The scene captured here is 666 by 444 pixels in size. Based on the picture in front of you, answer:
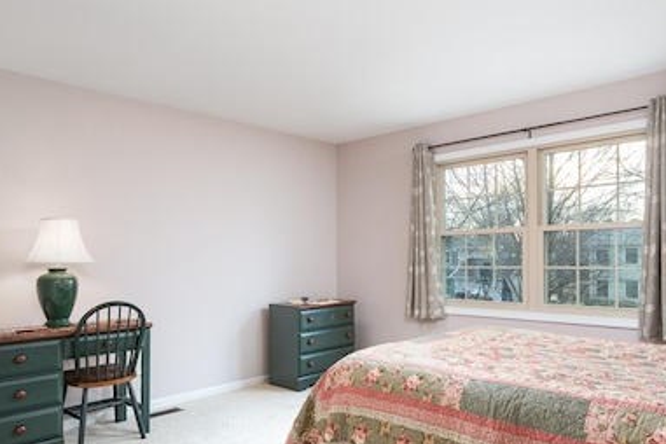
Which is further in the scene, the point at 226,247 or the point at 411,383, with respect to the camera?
the point at 226,247

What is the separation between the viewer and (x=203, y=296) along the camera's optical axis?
4.25 meters

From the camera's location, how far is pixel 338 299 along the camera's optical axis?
501cm

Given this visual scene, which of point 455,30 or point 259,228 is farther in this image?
point 259,228

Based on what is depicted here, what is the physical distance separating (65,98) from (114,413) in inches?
88.5

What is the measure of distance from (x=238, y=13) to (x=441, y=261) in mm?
2809

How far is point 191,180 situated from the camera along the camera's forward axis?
4240 millimetres

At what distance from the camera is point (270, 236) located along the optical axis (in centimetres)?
477

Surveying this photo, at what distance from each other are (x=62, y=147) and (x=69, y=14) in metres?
1.18

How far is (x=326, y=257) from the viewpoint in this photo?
5.23 metres

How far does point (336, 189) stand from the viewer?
537 centimetres

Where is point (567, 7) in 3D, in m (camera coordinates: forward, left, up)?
(2.54, -1.15, 1.04)

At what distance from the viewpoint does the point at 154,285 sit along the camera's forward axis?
3.95 m

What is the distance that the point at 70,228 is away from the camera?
10.7ft

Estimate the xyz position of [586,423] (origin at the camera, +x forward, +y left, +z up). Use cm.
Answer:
(152, -79, -63)

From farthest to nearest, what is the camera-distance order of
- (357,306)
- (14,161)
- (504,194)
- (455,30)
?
(357,306), (504,194), (14,161), (455,30)

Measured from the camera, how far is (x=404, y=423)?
6.37ft

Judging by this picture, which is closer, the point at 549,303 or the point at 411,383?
the point at 411,383

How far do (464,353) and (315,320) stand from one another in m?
2.26

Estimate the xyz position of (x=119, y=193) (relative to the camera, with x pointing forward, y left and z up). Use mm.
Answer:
(3823, 1564, 199)

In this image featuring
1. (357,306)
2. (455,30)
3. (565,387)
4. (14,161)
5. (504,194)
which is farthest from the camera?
(357,306)

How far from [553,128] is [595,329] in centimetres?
152

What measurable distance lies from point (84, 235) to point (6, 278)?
1.82ft
